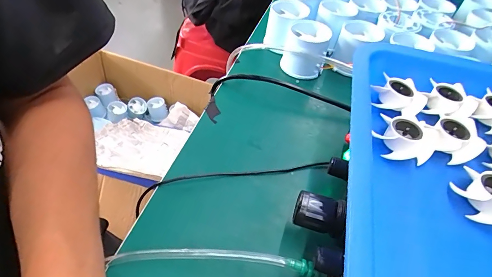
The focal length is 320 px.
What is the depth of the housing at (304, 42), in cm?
40.1
